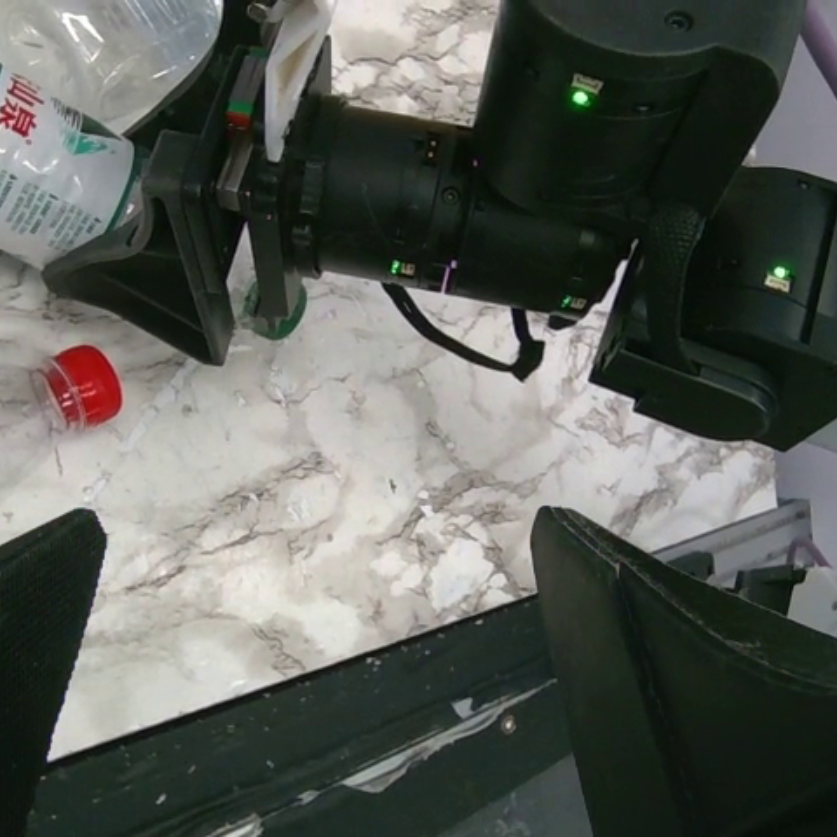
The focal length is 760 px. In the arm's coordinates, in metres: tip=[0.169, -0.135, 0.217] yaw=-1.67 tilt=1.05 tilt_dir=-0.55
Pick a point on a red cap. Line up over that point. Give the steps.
Red cap: at (81, 374)
Where the gripper would land: (25, 479)
Error right in the picture ≈ 0.011 m
Error up in the picture ≈ 0.042 m
Picture right, in the arm's axes = (cos(yaw), sin(yaw)) = (cos(-1.67), sin(-1.67)) = (-0.099, -0.995)
Picture up, in the arm's axes = (-sin(yaw), cos(yaw)) = (0.995, -0.099)
Move = error right × picture right + error up × picture up = 0.011 × (-0.099, -0.995) + 0.042 × (0.995, -0.099) = (0.041, -0.015) m
New position = tip + move = (0.169, -0.135) + (0.041, -0.015) = (0.210, -0.150) m
Length of the move = √(0.041² + (-0.015)²) = 0.044 m
Lined up to begin with (within 0.02 m)? 0.044 ≥ 0.02, so no
